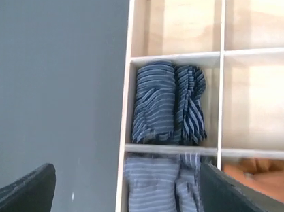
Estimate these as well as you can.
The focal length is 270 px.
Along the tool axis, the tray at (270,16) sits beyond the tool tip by 240mm.
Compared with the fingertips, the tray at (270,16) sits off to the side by 173mm to the right.
